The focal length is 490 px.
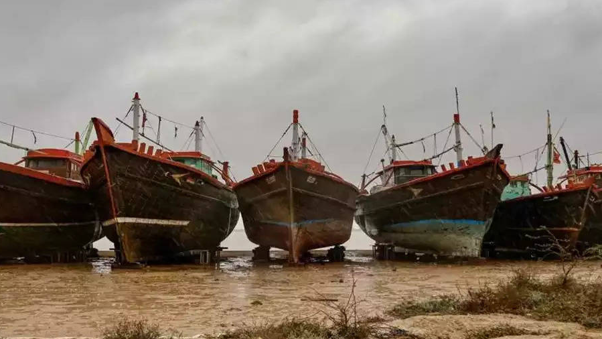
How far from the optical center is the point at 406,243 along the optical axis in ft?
69.3

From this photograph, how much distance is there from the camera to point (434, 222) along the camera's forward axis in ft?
63.0

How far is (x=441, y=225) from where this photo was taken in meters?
19.0

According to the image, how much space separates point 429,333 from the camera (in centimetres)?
559

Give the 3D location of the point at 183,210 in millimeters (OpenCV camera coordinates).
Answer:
(-4048, 1417, 17099)

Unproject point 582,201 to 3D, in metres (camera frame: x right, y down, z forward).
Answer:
(11.41, 1.28, 20.17)

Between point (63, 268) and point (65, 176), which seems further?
point (65, 176)

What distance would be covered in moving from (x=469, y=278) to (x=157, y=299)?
8.28 metres

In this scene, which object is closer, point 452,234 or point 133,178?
point 133,178

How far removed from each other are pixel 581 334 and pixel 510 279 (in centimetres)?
572

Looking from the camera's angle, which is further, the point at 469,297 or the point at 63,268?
the point at 63,268

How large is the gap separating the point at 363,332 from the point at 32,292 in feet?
25.2

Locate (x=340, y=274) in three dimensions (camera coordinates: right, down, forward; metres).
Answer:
(1.16, 3.08, 14.70)

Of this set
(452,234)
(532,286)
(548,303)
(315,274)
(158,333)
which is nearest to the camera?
(158,333)

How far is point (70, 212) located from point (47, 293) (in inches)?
384

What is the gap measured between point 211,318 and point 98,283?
6024 mm

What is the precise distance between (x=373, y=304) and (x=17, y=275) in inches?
411

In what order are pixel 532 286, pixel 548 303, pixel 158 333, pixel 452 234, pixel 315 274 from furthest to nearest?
pixel 452 234 → pixel 315 274 → pixel 532 286 → pixel 548 303 → pixel 158 333

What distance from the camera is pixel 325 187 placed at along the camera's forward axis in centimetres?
1854

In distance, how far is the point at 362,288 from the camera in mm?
10885

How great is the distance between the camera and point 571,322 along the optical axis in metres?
6.14

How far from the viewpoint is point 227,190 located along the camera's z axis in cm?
2039

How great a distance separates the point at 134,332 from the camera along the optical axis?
200 inches
